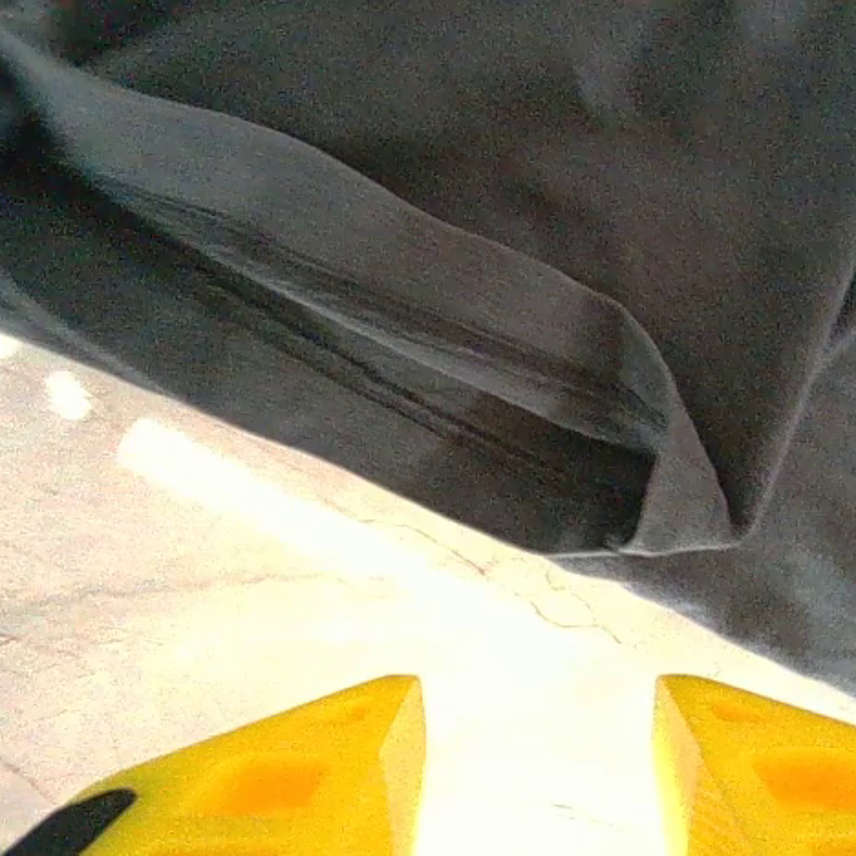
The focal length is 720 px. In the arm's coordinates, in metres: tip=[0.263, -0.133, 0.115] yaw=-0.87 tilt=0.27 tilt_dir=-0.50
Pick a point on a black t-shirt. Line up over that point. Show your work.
Black t-shirt: at (690, 275)
Where the gripper would land: (444, 471)
Offset right in the picture ≈ 0.062 m
Offset up in the picture ≈ 0.041 m
Picture right, in the arm's axes = (cos(yaw), sin(yaw)) = (cos(-0.87), sin(-0.87)) = (0.645, -0.764)
Picture up, in the arm's axes = (-sin(yaw), cos(yaw)) = (0.764, 0.645)
Move = offset right * picture right + offset up * picture up = 0.062 * (0.645, -0.764) + 0.041 * (0.764, 0.645) = (0.071, -0.021) m
Goal = tip + move = (0.263, -0.133) + (0.071, -0.021) = (0.334, -0.154) m
Length of the move = sqrt(0.071^2 + (-0.021)^2) = 0.074 m
Lined up to begin with (within 0.02 m)? 0.074 >= 0.02, so no
